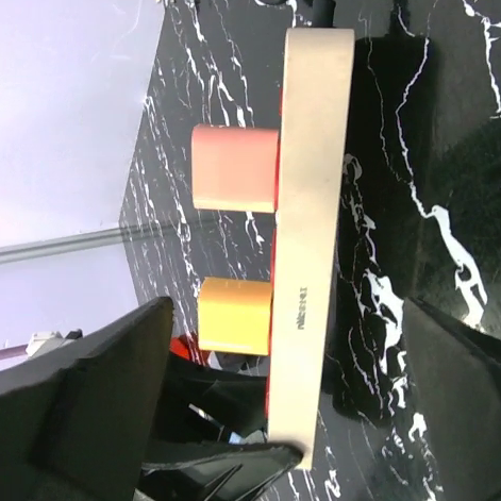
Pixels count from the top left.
Going straight to the yellow-orange block-shaped plug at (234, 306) from the long beige socket strip, does the wrist move toward the image's right or left side?
Options: left | right

left

If the yellow-orange block-shaped plug were turned to face away from the long beige socket strip, which way would it face in the image, right or left?
Options: right | left

left

Which of the long beige socket strip or the yellow-orange block-shaped plug has the larger y coordinate if y increases downward in the image?
Options: the long beige socket strip | the yellow-orange block-shaped plug

the yellow-orange block-shaped plug

